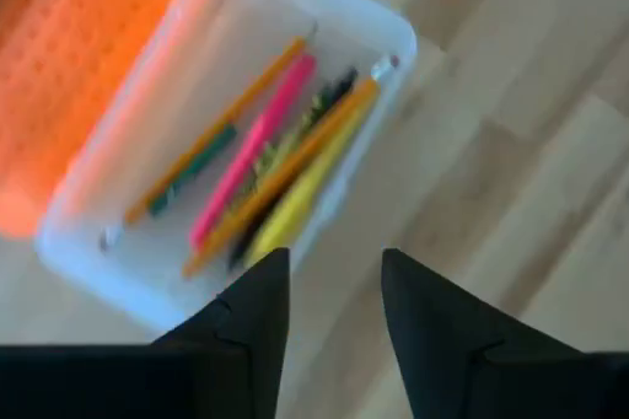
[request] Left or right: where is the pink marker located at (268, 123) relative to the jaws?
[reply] left
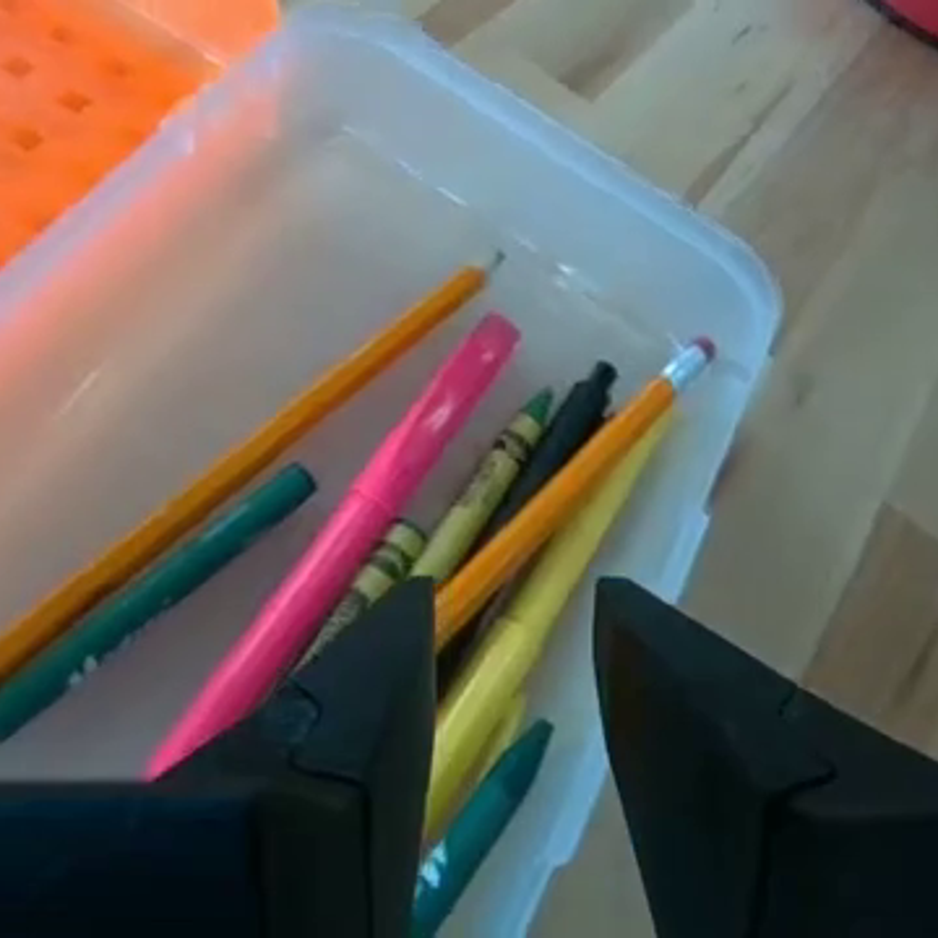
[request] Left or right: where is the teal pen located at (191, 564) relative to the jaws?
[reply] left
